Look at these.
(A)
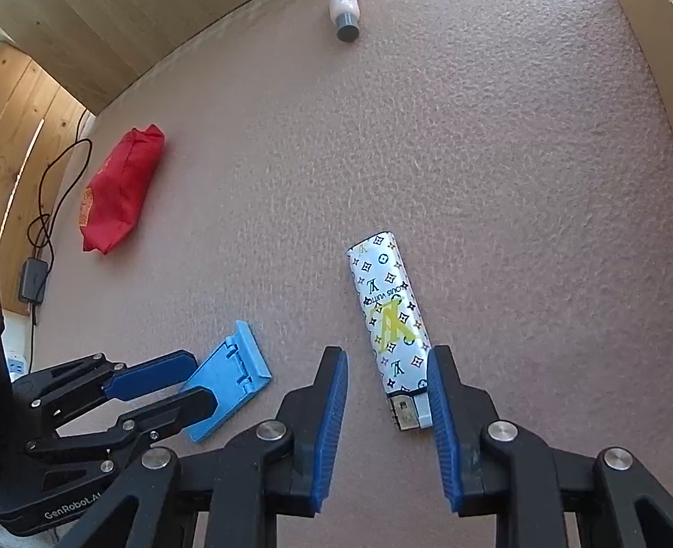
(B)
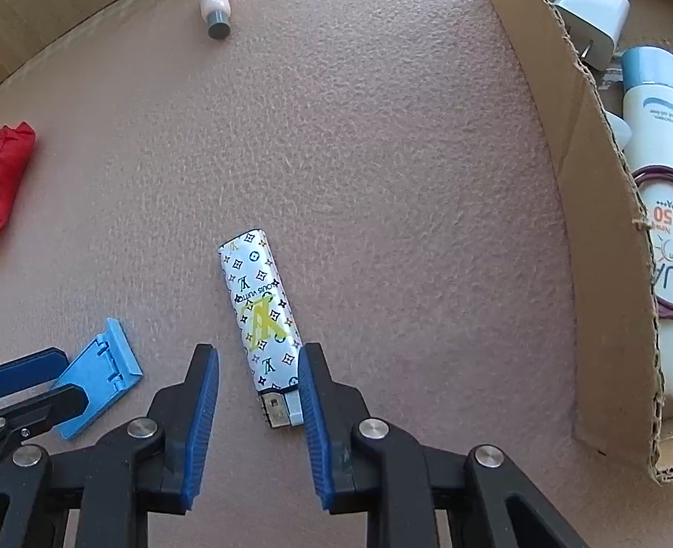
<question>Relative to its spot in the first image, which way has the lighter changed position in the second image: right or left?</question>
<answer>left</answer>
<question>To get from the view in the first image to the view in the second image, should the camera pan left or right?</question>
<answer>right</answer>
